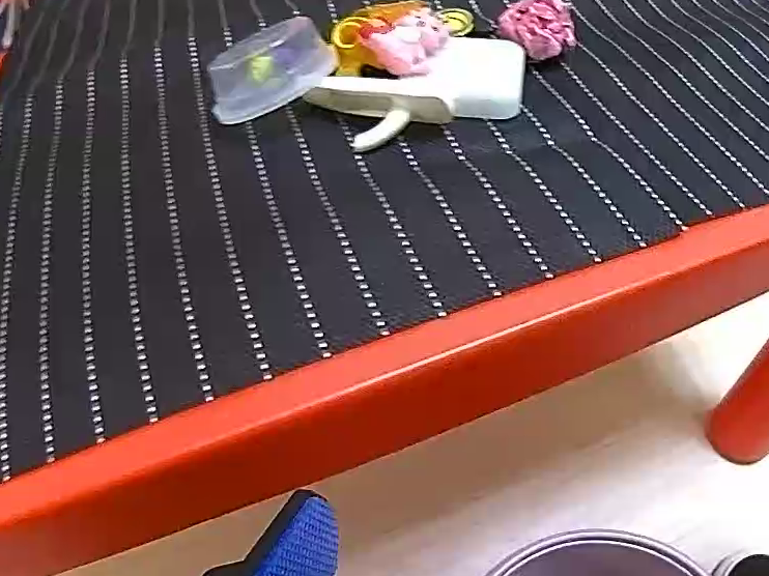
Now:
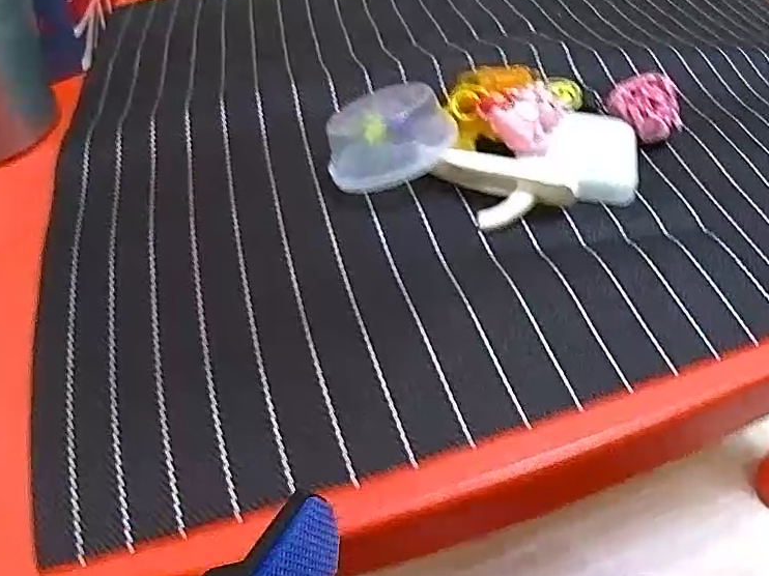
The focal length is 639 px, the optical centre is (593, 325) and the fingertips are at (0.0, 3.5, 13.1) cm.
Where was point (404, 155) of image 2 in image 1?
[282, 85]
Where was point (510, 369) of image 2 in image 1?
[373, 280]
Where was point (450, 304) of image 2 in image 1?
[319, 222]
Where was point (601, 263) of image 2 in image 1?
[479, 176]
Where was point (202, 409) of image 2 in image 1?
[79, 351]
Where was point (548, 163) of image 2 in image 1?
[428, 83]
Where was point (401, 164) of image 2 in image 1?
[278, 93]
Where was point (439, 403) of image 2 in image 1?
[300, 318]
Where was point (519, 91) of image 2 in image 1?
[403, 18]
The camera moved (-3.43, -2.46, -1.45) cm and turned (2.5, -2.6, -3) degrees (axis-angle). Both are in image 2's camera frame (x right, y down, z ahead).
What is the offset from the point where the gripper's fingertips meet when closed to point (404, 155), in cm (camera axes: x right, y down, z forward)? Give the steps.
In image 1: (282, 85)
Lens distortion: too large to triangulate
Depth by eye ~ 24.9 cm
Right of the camera ~ -7.8 cm
Down from the camera ~ -7.0 cm
Offset = (right, down, depth) - fingertips = (-7.8, -7.0, 24.9) - (0.0, 3.5, 13.1) = (-7.8, -10.5, 11.8) cm
If I closed now, would that point be between the fingertips? no
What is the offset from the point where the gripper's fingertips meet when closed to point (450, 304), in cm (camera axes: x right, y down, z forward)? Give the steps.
In image 1: (319, 222)
Lens distortion: too large to triangulate
Depth by eye ~ 23.8 cm
Right of the camera = (x - centre x) * depth / focal length = (450 - 593) * 23.8 / 639 = -5.3 cm
Down from the camera = (y - centre y) * depth / focal length = (304 - 325) * 23.8 / 639 = -0.8 cm
Offset = (right, down, depth) - fingertips = (-5.3, -0.8, 23.8) - (0.0, 3.5, 13.1) = (-5.3, -4.3, 10.7) cm
If I closed now, would that point be between the fingertips? no
